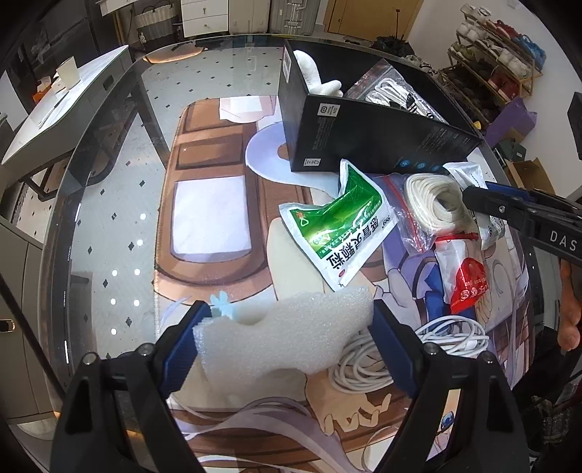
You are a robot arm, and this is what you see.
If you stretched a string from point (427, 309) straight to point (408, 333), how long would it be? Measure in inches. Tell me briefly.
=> Straight-line distance, point (427, 309) to point (408, 333): 3.6 inches.
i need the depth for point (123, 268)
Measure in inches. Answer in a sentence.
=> The range from the camera to point (123, 268) is 20.9 inches.
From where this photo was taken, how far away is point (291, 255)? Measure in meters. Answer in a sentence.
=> The camera is separated from point (291, 255) by 0.150 meters.
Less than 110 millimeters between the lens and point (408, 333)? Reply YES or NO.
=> YES
